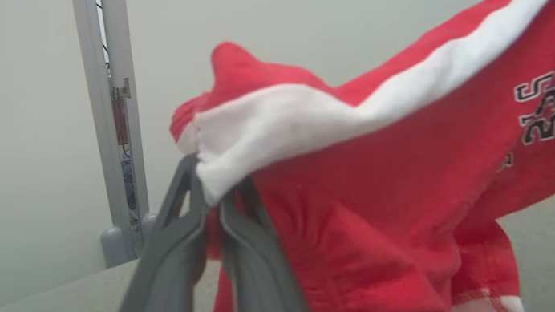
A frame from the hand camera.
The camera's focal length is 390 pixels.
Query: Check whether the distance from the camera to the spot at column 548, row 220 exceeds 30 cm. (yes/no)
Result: yes
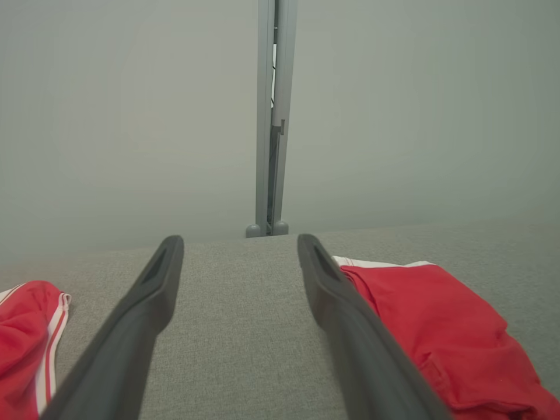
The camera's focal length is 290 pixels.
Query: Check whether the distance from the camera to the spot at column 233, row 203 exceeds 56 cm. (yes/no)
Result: yes
